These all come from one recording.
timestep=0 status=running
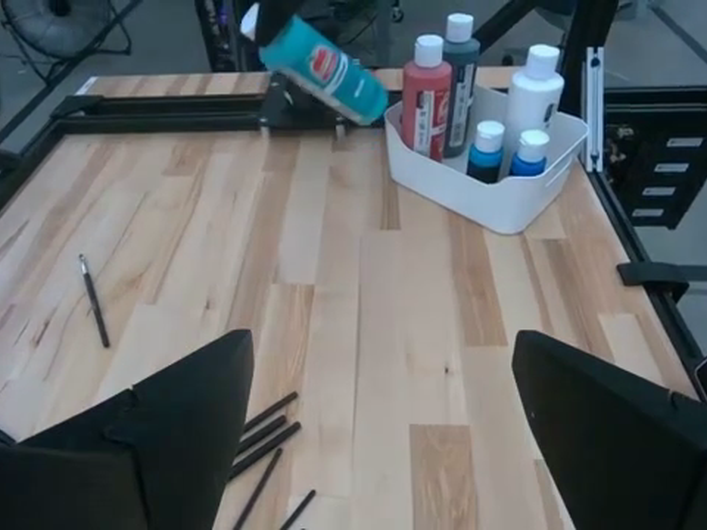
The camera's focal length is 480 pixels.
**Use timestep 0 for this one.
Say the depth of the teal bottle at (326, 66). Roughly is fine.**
roughly 45 cm

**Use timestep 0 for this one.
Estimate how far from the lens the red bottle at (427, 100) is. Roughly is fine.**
roughly 50 cm

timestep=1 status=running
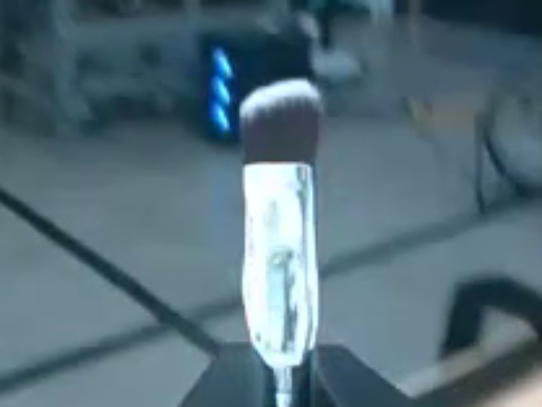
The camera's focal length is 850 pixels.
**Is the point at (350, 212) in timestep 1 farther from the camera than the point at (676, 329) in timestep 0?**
yes

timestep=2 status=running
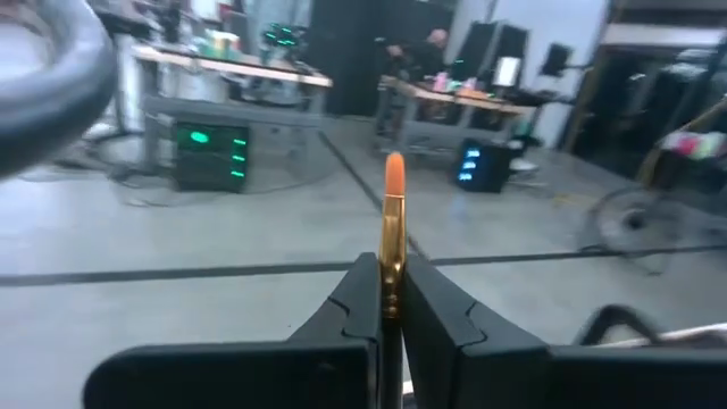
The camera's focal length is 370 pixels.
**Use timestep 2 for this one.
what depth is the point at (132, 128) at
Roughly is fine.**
roughly 314 cm

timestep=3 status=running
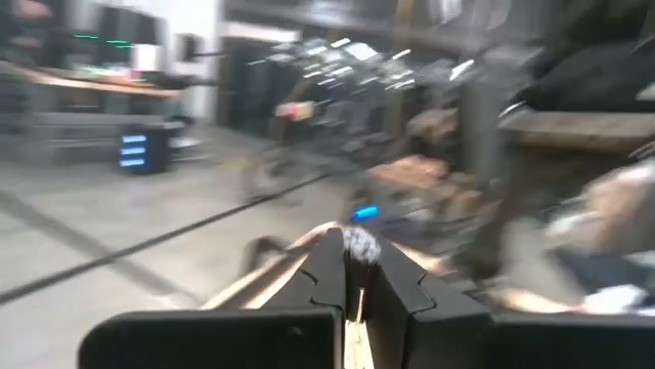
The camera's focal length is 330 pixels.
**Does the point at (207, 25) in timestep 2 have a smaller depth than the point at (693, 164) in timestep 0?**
no

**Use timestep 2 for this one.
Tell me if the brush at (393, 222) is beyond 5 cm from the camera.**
yes

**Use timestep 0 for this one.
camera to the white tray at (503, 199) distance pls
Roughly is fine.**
roughly 48 cm

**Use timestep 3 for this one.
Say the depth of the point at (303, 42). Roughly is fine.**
roughly 451 cm

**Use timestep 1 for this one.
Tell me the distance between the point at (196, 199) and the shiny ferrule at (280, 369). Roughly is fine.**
roughly 318 cm

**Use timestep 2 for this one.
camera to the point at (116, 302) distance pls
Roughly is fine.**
roughly 156 cm

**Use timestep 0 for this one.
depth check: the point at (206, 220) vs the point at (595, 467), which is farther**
the point at (206, 220)

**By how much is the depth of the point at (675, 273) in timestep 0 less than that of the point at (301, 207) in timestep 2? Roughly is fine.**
218 cm

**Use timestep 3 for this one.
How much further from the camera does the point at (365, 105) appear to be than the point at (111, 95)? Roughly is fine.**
roughly 127 cm

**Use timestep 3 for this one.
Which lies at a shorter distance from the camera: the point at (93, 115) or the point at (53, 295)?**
the point at (53, 295)

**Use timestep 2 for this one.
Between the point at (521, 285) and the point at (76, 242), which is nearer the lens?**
the point at (76, 242)

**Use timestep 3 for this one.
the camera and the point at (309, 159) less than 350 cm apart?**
no

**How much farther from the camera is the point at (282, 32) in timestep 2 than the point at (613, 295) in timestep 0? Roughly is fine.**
250 cm

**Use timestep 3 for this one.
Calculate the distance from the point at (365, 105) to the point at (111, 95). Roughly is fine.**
roughly 283 cm

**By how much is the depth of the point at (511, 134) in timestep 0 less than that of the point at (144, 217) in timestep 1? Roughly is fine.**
259 cm

